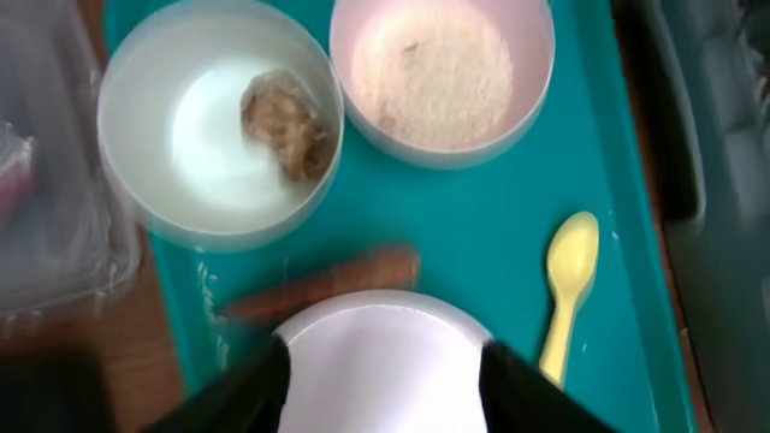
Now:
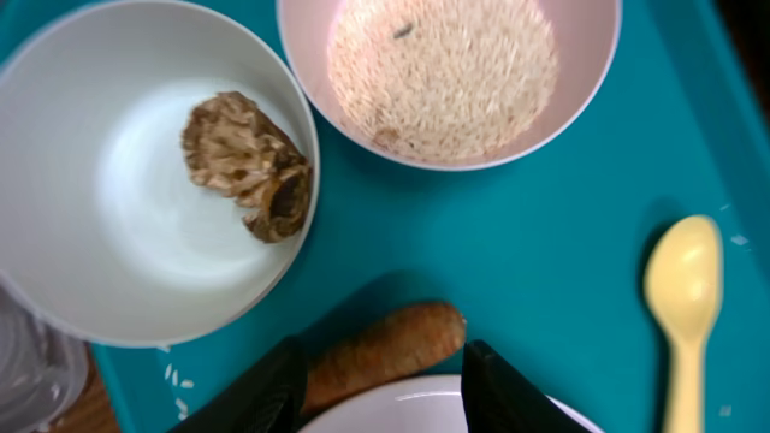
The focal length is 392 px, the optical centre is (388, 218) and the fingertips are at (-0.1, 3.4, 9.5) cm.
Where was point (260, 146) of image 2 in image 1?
[300, 113]
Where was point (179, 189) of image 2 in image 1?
[229, 135]
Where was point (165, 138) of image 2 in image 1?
[225, 97]
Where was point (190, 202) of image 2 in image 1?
[236, 146]
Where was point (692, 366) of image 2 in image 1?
[567, 315]
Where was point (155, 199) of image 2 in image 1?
[209, 140]
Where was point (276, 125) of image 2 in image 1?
[312, 100]
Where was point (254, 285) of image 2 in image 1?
[283, 209]
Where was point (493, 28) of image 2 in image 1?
[474, 58]
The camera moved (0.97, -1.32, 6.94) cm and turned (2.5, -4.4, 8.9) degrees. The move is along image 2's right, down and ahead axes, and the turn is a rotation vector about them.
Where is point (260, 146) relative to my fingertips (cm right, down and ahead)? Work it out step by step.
In image 1: (300, 113)
Lens distortion: small
With the camera's turn undone = (300, 113) rotated by (-2.5, 4.4, -8.9) degrees = (318, 145)
Disparity in x = 318 - 260 = 58 px
Pixels from centre = 318 - 388 = -70 px
Depth = (focal length · move right - pixels from centre · move ahead) / disparity = (392 · 0.97 - (-70) · 6.94) / 58 = (380.24 - (-485.8)) / 58 = 866.04 / 58 = 14.9 cm
Right of the camera = (x - centre x) · depth / focal length = (260 - 388) · 14.9 / 392 = -4.9 cm
Down from the camera = (y - centre y) · depth / focal length = (146 - 218) · 14.9 / 392 = -2.7 cm
From the fingertips = (right, down, depth) - fingertips = (-4.9, -2.7, 14.9) - (-0.1, 3.4, 9.5) = (-4.8, -6.1, 5.4) cm
Would closing now pinch that exact spot? no
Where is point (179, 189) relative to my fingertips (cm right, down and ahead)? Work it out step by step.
In image 1: (229, 135)
Lens distortion: small
With the camera's turn undone = (229, 135) rotated by (-2.5, 4.4, -8.9) degrees = (255, 177)
Disparity in x = 255 - 179 = 76 px
Pixels from centre = 255 - 388 = -133 px
Depth = (focal length · move right - pixels from centre · move ahead) / disparity = (392 · 0.97 - (-133) · 6.94) / 76 = (380.24 - (-923.02)) / 76 = 1303.26 / 76 = 17.1 cm
Right of the camera = (x - centre x) · depth / focal length = (179 - 388) · 17.1 / 392 = -9.1 cm
Down from the camera = (y - centre y) · depth / focal length = (189 - 218) · 17.1 / 392 = -1.3 cm
From the fingertips = (right, down, depth) - fingertips = (-9.1, -1.3, 17.1) - (-0.1, 3.4, 9.5) = (-9.0, -4.7, 7.6) cm
Would closing now pinch that exact spot? no
